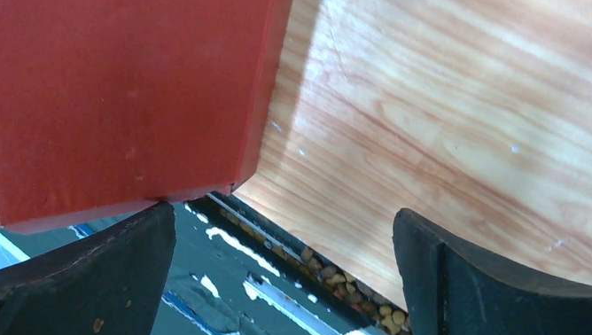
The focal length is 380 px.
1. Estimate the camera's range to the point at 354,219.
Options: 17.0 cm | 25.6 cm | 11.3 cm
17.0 cm
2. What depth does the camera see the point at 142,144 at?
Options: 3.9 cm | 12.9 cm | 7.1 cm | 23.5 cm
12.9 cm
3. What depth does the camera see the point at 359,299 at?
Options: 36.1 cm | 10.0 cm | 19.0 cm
19.0 cm
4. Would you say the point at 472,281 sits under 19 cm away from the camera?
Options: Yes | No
Yes
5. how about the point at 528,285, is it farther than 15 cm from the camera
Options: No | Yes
No
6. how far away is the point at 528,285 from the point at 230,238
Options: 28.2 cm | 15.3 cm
15.3 cm
